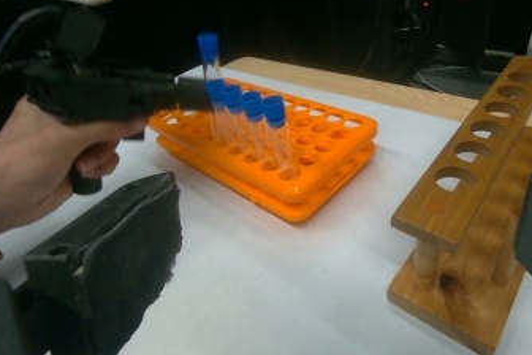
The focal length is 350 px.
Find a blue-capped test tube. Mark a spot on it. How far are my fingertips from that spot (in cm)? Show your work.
Where the fingertips would meet: at (338, 185), depth ~ 11.2 cm
Blue-capped test tube: at (273, 102), depth ~ 24.4 cm
Ahead = object depth - fingertip depth = 24.4 - 11.2 = 13.2 cm
Right of the fingertips ~ -3.6 cm
Down from the fingertips ~ -5.1 cm
Distance = sqrt(ahead**2 + right**2 + down**2) = sqrt(13.2**2 + (-3.6)**2 + (-5.1)**2) = 14.6 cm
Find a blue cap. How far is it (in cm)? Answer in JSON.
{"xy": [208, 38], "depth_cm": 28.6}
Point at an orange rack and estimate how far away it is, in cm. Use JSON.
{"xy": [331, 132], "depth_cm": 32.2}
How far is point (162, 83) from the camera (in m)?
0.282
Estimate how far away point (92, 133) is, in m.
0.255
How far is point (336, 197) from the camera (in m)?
0.321
